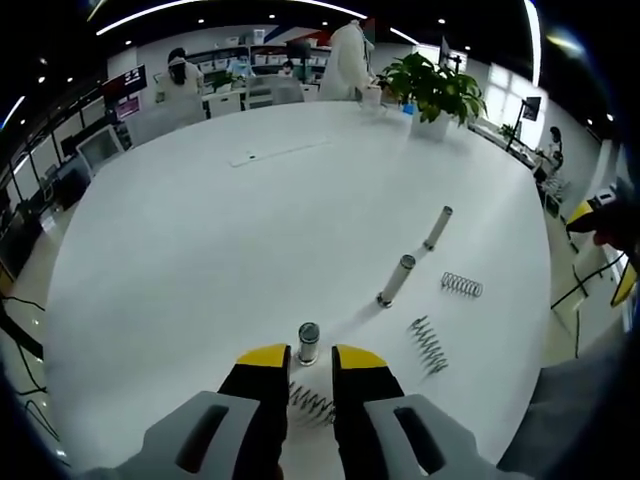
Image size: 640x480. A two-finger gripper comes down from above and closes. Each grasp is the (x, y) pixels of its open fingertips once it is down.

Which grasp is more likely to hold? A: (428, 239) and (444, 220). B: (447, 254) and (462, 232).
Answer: A

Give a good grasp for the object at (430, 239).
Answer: [[423, 220], [452, 239]]

